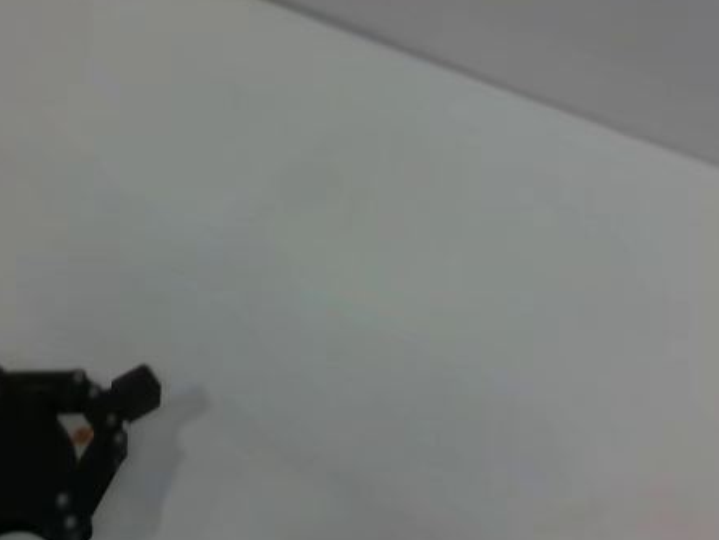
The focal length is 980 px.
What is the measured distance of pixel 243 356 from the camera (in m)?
0.49

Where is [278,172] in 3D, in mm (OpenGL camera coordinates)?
(-47, 57, -563)

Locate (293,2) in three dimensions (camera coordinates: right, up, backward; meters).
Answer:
(-0.042, 0.171, -0.624)

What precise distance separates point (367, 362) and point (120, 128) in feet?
0.75

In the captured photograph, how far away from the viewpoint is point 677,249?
19.96 inches

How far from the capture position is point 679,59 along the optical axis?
47.3 centimetres

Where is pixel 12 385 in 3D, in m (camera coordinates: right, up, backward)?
(-0.154, -0.051, -0.434)

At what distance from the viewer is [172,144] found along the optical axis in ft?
1.91

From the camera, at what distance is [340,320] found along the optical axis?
1.644 feet

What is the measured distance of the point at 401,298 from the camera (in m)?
0.51

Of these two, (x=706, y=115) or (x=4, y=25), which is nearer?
(x=706, y=115)

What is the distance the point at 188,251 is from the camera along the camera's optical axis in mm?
536

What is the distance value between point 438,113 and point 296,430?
0.21 meters

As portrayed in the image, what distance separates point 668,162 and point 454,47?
0.448 feet

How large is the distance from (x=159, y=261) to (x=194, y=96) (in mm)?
125

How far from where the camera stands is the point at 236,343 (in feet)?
1.64

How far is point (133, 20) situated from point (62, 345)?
9.81 inches

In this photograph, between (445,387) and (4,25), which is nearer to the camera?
(445,387)

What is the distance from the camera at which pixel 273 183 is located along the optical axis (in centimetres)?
55.9

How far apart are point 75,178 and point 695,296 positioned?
0.35 metres
